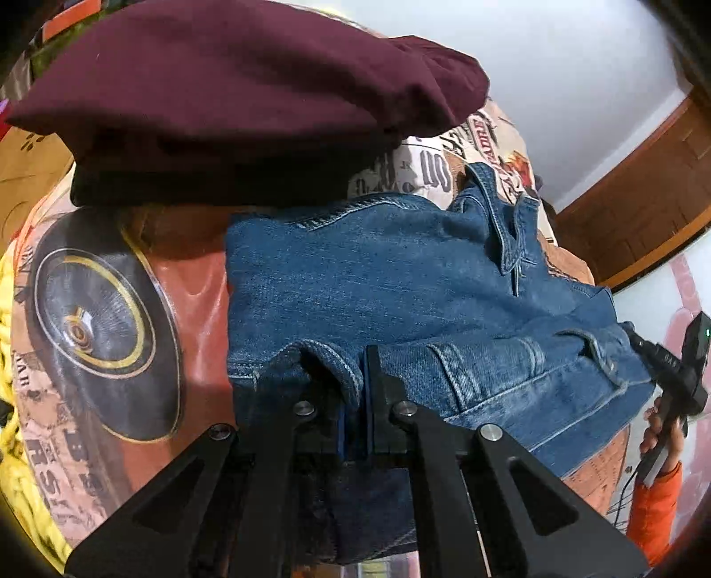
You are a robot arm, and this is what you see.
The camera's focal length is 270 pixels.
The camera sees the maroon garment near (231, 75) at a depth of 3.3 inches.
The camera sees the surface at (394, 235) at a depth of 7.6 inches.
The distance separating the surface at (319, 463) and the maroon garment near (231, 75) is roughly 5.9 inches.
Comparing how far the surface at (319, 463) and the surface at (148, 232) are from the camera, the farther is the surface at (148, 232).
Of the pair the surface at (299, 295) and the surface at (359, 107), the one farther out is the surface at (299, 295).
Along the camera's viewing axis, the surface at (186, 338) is 5.7 inches out.
